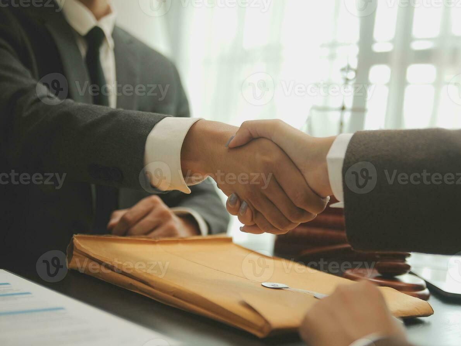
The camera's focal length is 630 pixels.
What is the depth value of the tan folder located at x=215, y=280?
Around 0.525 m.
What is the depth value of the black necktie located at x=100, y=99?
Around 0.966 m.
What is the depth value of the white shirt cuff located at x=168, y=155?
Around 0.660 m.
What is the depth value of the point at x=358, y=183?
Around 0.518 m.
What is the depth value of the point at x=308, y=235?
Around 0.819 m.
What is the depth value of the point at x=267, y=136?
Around 0.671 m.
